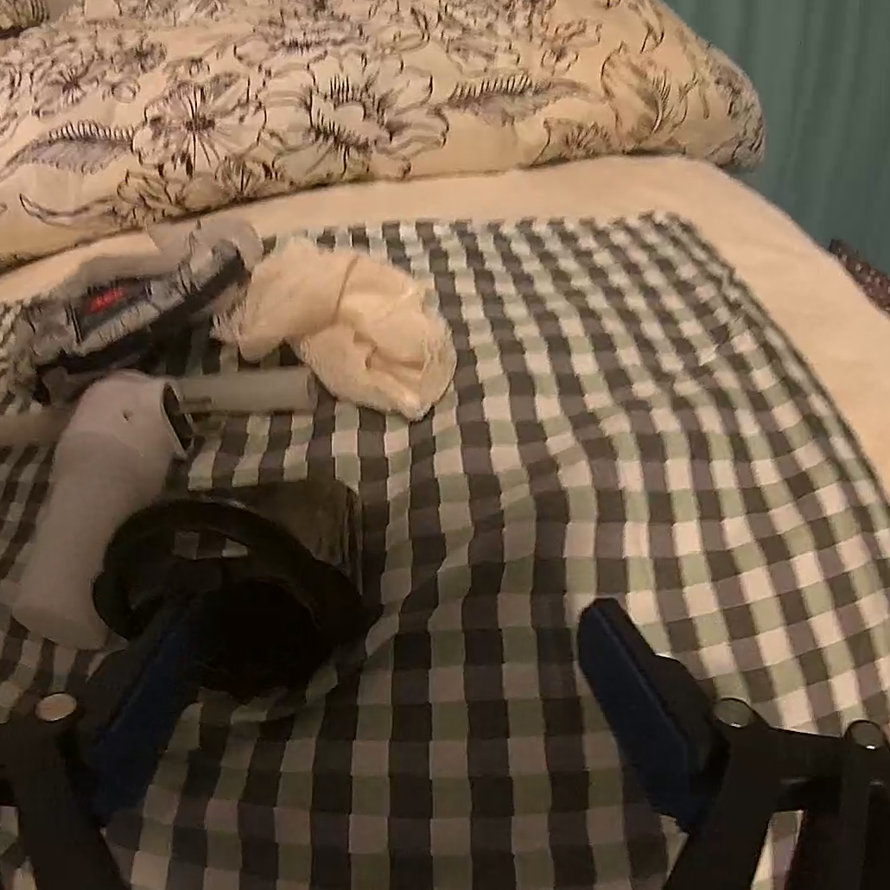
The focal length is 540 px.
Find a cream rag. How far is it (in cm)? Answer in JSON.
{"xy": [361, 332], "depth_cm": 18.6}
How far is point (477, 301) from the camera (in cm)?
22.9
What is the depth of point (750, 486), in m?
0.150
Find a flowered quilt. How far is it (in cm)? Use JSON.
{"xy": [268, 91], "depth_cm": 31.8}
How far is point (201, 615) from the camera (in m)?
0.099
